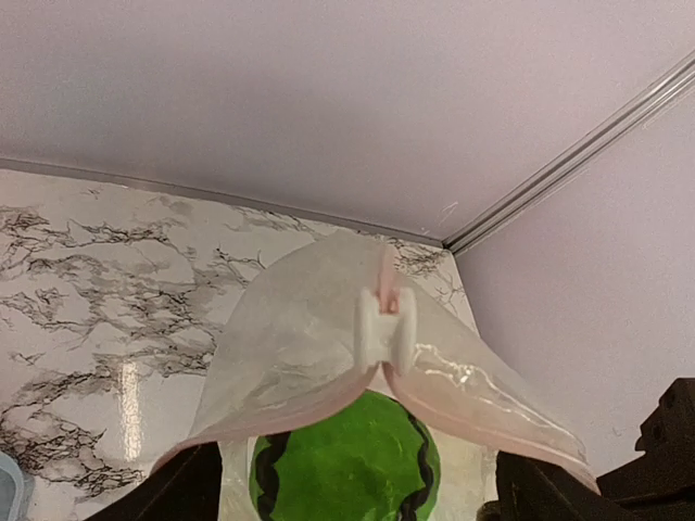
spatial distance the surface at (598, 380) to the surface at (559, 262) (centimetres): 21.5
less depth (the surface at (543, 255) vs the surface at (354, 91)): surface at (354, 91)
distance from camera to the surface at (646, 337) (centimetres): 43.3
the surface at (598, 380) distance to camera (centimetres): 48.5
